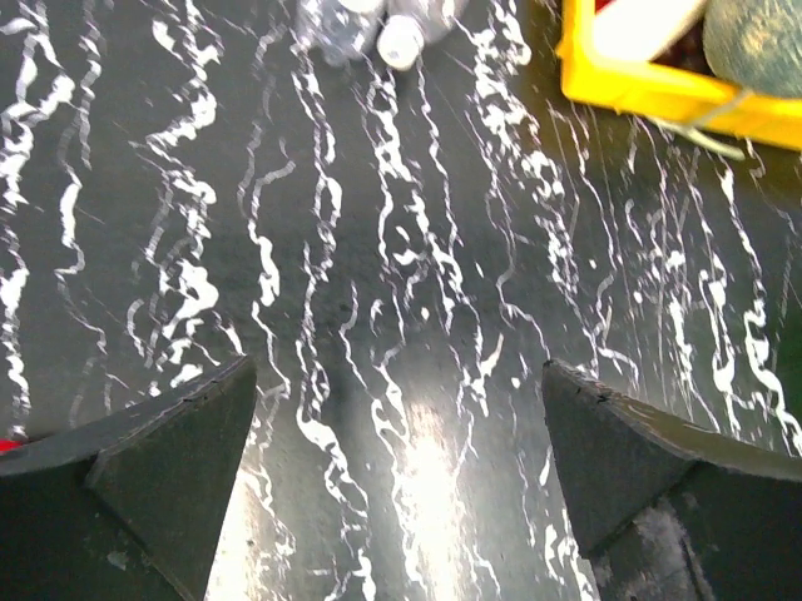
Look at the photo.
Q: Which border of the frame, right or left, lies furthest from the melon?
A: Left.
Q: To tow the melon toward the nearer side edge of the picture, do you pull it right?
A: Yes.
